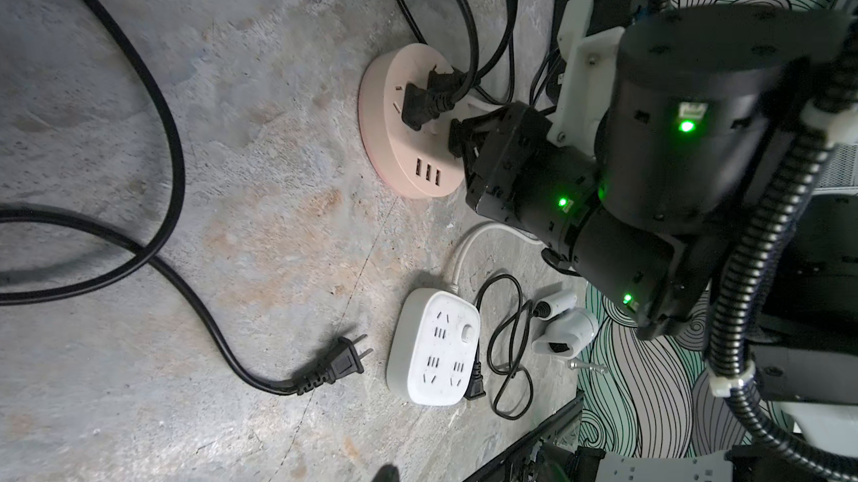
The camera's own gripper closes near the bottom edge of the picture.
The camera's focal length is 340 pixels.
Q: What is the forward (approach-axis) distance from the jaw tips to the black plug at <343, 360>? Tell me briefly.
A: 13.2 cm.
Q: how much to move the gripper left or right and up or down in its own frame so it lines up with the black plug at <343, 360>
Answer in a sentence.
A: It's 9.1 cm left and 6.8 cm down in the gripper's frame.
